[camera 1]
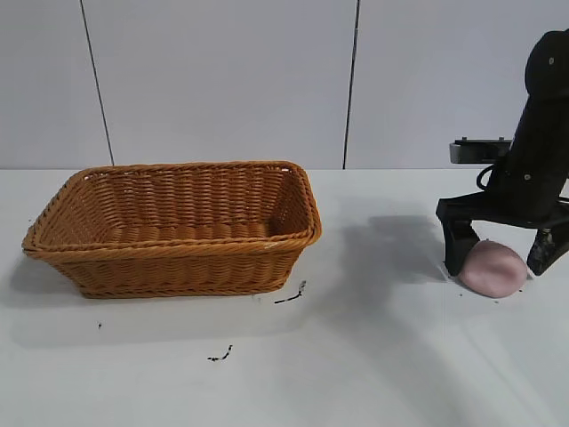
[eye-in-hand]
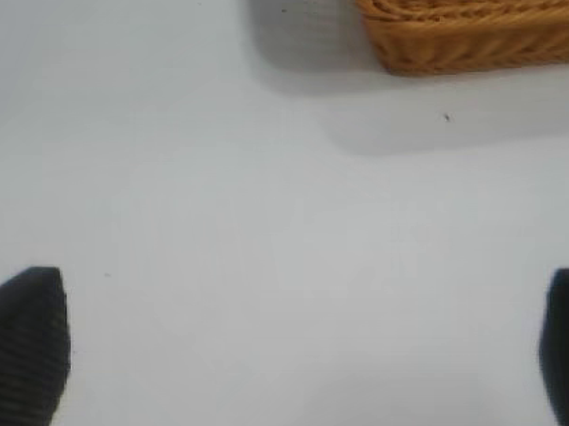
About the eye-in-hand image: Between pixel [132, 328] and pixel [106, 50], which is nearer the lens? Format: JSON {"answer": "pixel [132, 328]"}
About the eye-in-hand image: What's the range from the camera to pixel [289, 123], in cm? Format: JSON {"answer_cm": 41.6}
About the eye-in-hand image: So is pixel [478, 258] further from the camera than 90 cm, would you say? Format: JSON {"answer": false}
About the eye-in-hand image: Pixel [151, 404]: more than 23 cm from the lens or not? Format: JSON {"answer": true}
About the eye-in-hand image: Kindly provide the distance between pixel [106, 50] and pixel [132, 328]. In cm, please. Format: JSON {"answer_cm": 18.9}
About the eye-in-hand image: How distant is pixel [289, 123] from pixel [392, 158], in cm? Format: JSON {"answer_cm": 6.5}
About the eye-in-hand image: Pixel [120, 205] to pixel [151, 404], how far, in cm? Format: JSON {"answer_cm": 11.2}
